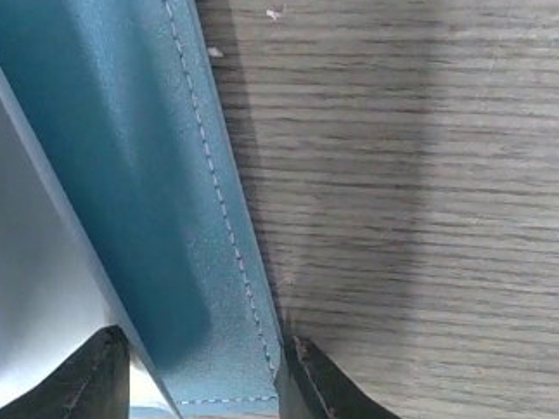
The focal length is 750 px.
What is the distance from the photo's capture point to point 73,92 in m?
0.13

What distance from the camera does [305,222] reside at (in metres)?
0.14

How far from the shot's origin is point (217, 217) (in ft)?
0.46

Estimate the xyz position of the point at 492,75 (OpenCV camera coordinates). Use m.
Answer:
(0.033, -0.021, 0.123)

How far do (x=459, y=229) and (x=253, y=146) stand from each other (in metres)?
0.04

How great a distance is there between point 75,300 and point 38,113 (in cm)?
3.7

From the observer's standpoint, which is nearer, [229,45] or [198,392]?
[229,45]

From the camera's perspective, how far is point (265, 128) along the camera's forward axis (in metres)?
0.13

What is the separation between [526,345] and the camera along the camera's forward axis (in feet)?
0.46

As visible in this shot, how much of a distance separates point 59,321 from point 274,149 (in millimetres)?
55

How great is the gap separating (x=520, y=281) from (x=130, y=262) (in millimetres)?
72

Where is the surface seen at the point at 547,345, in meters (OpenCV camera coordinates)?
(0.049, 0.025, 0.139)

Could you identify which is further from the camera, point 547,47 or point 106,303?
point 106,303

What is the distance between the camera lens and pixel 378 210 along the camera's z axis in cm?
13.5

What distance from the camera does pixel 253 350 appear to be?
0.491 ft

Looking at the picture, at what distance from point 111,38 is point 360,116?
0.04 m

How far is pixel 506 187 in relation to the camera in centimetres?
12.9

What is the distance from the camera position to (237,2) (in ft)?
0.41

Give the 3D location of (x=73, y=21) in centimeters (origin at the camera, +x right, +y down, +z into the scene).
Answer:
(-3.5, -3.2, 12.7)

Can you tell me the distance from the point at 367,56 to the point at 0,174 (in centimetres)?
6.9

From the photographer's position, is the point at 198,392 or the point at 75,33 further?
the point at 198,392
